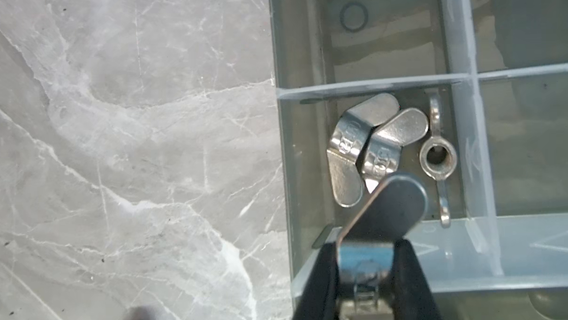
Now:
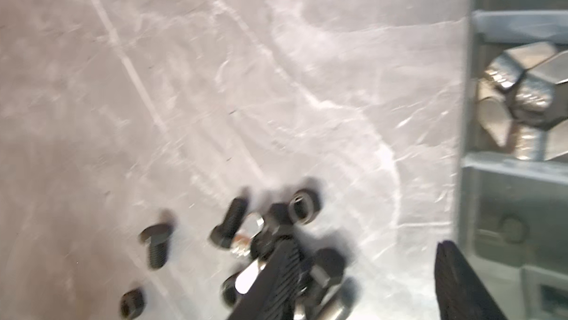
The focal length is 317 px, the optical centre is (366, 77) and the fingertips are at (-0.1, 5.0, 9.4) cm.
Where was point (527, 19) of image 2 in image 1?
[341, 90]
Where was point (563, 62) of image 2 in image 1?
[407, 122]
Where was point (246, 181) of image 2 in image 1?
out of view
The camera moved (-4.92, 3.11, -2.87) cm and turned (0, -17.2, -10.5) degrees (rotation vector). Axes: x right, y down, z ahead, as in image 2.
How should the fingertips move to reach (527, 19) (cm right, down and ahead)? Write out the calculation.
Match in image 1: (341, 90)
Lens distortion: small
With the camera's turn undone = (341, 90) rotated by (0, 17.2, 10.5) degrees = (435, 94)
Parallax in x = 435 − 527 = -92 px
Pixels from centre = 435 − 366 = 69 px
Depth = (focal length × move right − pixels from centre × move ahead) / parallax = (317 × (-4.92) − 69 × (-2.87)) / (-92) = (-1559.64 − (-198.03)) / (-92) = -1361.61 / (-92) = 14.8 cm
Right of the camera = (x − centre x) × depth / focal length = (527 − 366) × 14.8 / 317 = 7.5 cm
Down from the camera = (y − centre y) × depth / focal length = (19 − 77) × 14.8 / 317 = -2.7 cm
Offset = (right, down, depth) − fingertips = (7.5, -2.7, 14.8) − (-0.1, 5.0, 9.4) = (7.6, -7.7, 5.4) cm
Is that point where the fingertips would close? no
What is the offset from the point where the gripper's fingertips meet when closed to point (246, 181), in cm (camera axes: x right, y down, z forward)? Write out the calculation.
Match in image 1: out of view, so can't triangulate
Depth ≈ 27.0 cm
Right of the camera ≈ -10.3 cm
Down from the camera ≈ 8.3 cm
Offset = (right, down, depth) − fingertips = (-10.3, 8.3, 27.0) − (-0.1, 5.0, 9.4) = (-10.2, 3.3, 17.6) cm
Is that point where the fingertips would close? no
